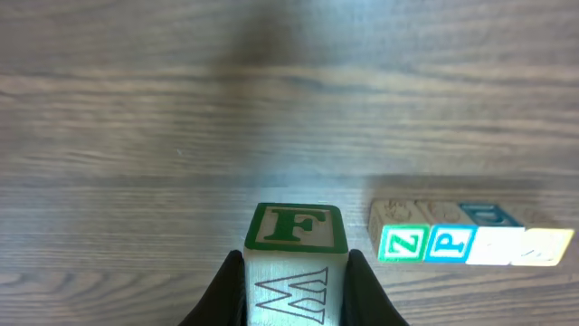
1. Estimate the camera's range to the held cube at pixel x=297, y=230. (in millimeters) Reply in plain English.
The distance from the camera to the held cube at pixel x=297, y=230 comes out to 93 mm.
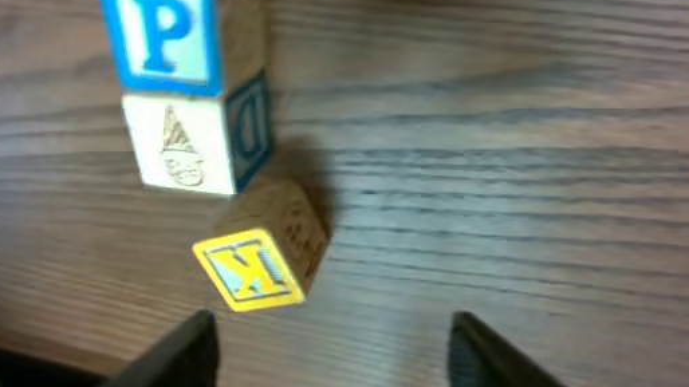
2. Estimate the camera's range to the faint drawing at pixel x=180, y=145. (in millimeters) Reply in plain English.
The distance from the camera to the faint drawing at pixel x=180, y=145 comes out to 119 mm.
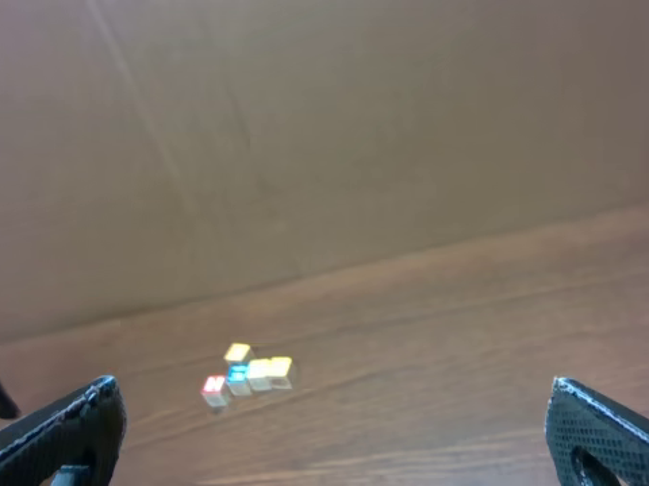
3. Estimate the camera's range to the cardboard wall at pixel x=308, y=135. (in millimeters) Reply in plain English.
The distance from the camera to the cardboard wall at pixel x=308, y=135 comes out to 683 mm.
